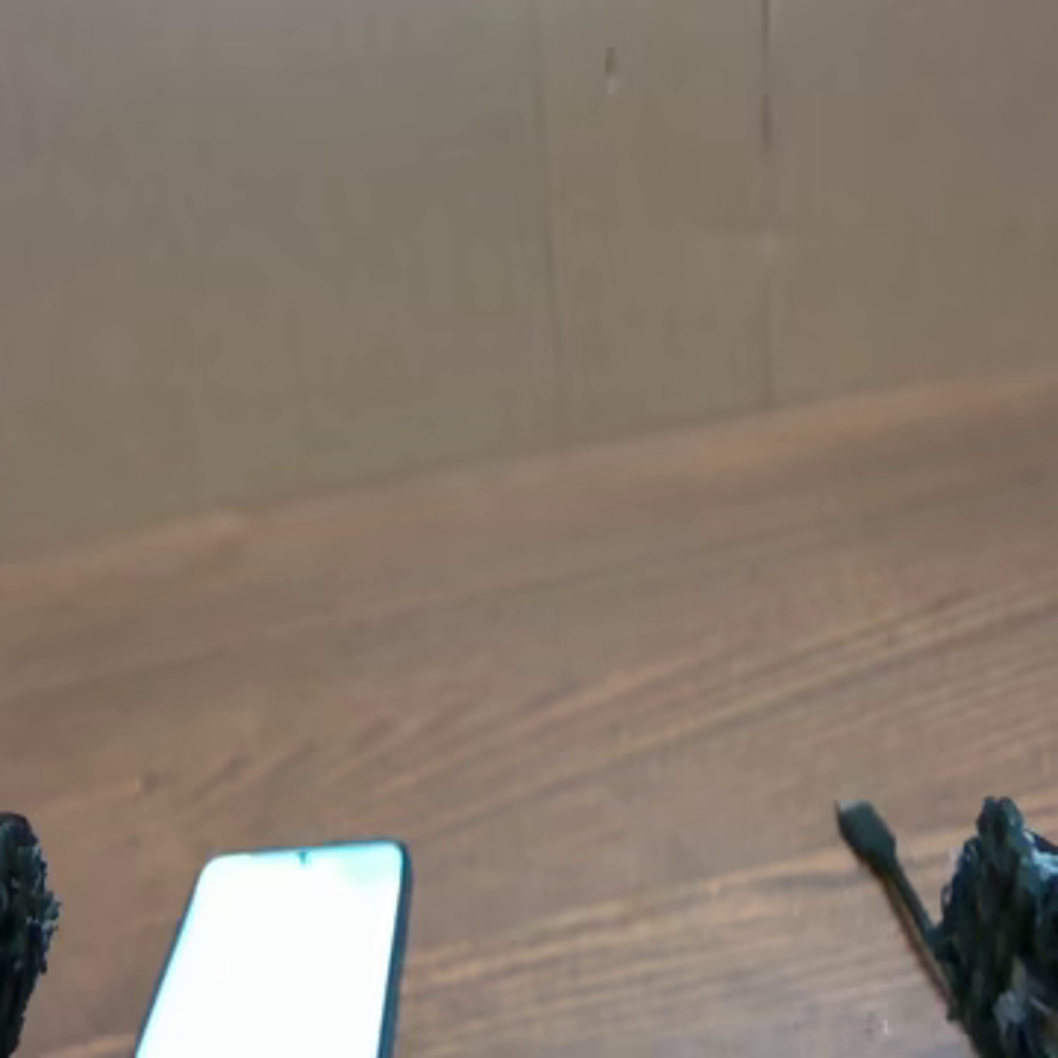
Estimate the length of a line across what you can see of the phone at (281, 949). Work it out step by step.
Actual size ≈ 7.6 cm
Opposite edges: (174, 949), (404, 949)
Apparent size = 404 − 174 = 230 px
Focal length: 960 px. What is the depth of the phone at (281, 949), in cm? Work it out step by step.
Depth = focal length × actual size ÷ apparent size = 960 × 7.6 ÷ 230 = 31.7 cm
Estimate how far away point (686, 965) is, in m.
0.291
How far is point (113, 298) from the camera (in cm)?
54.6
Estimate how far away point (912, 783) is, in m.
0.345
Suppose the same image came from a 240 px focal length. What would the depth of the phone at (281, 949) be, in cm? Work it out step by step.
Depth = focal length × actual size ÷ apparent size = 240 × 7.6 ÷ 230 = 7.9 cm
